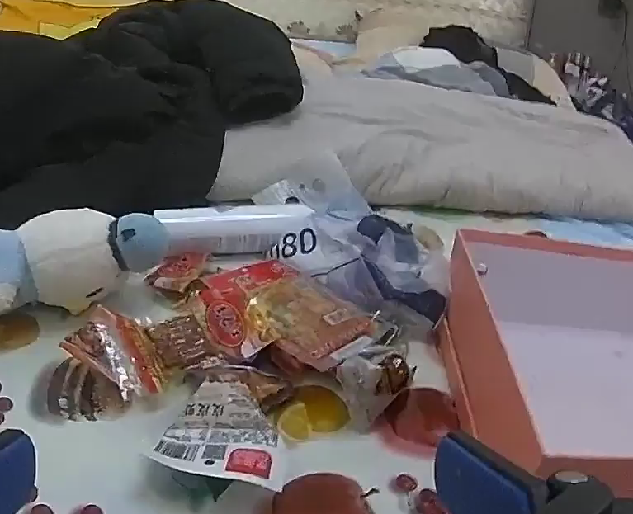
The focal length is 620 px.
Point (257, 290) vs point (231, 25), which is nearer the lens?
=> Point (257, 290)
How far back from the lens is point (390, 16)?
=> Approx. 195.3 centimetres
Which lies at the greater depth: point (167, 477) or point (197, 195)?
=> Point (197, 195)
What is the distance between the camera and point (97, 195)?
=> Approx. 76.5 centimetres
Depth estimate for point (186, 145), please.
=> Approx. 86.6 centimetres
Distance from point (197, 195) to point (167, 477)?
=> Approx. 46.8 centimetres
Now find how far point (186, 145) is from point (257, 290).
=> Approx. 32.7 centimetres
